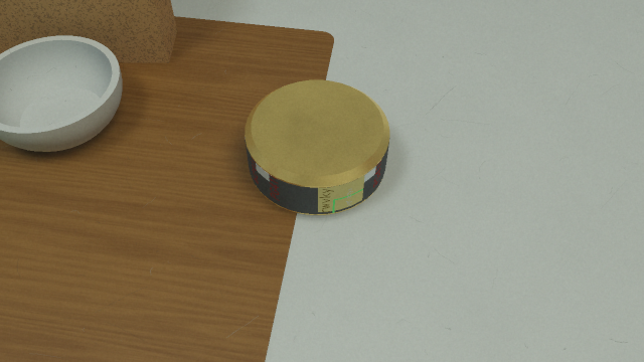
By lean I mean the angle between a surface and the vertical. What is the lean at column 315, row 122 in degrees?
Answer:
90
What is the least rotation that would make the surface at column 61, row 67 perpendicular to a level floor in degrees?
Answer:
29
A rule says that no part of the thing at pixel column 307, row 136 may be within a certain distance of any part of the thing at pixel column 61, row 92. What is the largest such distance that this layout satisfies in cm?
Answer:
9
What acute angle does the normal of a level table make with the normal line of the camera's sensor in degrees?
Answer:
38
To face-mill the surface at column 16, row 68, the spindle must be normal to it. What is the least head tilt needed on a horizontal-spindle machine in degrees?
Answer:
13
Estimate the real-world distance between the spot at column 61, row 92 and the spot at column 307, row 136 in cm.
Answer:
19
